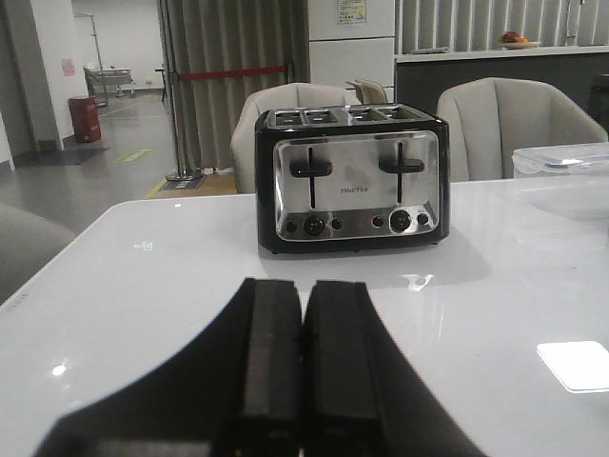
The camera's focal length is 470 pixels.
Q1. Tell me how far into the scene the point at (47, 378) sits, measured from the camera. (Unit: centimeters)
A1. roughly 42.1 cm

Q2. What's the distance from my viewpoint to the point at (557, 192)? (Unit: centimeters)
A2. roughly 78.6 cm

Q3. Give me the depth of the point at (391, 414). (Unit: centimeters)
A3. roughly 7.1 cm

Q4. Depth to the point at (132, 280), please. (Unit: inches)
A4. roughly 23.6 in

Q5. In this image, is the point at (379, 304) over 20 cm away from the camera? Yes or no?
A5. yes

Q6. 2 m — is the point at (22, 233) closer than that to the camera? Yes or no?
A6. yes

